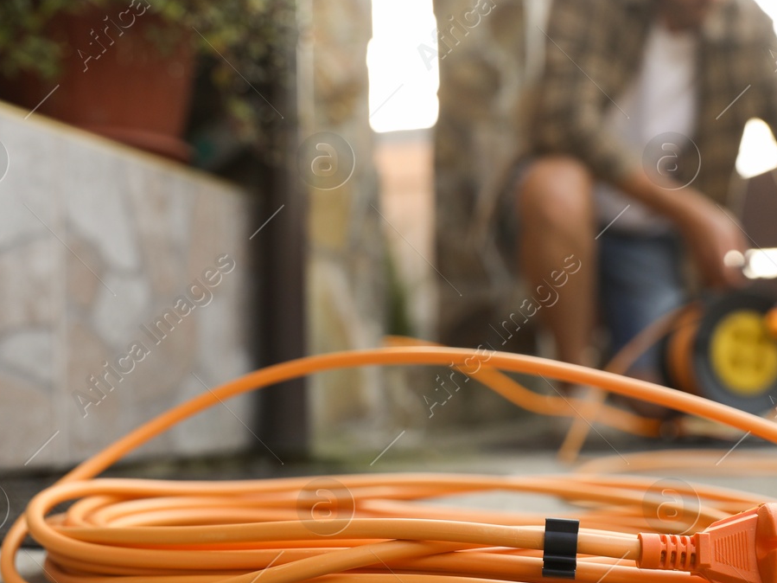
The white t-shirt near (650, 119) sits 2002 millimetres from the camera.
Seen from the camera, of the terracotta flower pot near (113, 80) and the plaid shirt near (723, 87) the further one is the plaid shirt.
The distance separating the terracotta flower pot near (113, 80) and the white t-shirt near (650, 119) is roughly 943 millimetres.
